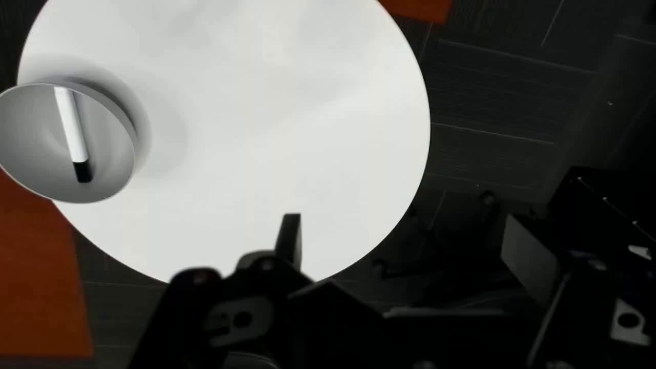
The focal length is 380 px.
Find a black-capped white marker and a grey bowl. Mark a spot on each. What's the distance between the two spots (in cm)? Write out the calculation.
Black-capped white marker: at (73, 131), depth ≈ 50.8 cm
Grey bowl: at (36, 143), depth ≈ 52.3 cm
Offset across the image ≈ 6.4 cm
Depth offset = 52.3 - 50.8 = 1.5 cm
Total distance = √(offset across the image² + depth offset²) = √(6.4² + 1.5²) = 6.6 cm
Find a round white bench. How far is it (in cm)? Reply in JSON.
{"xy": [307, 128], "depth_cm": 57.1}
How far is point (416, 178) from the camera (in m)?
0.633
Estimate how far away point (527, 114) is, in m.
1.345
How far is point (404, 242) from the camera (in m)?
1.595
